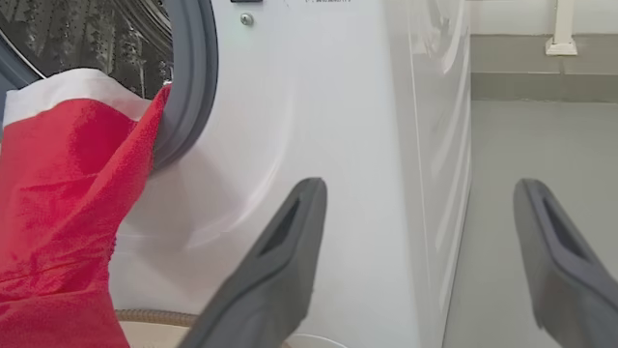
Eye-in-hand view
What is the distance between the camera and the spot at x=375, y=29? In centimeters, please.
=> Around 28 cm.
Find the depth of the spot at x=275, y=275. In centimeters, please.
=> Around 8 cm.
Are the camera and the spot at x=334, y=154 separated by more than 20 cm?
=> Yep.
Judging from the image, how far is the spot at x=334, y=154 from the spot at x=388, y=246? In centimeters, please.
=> Around 9 cm.
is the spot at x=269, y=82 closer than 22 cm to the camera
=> Nope.
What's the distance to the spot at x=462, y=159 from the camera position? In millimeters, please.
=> Around 663 mm.
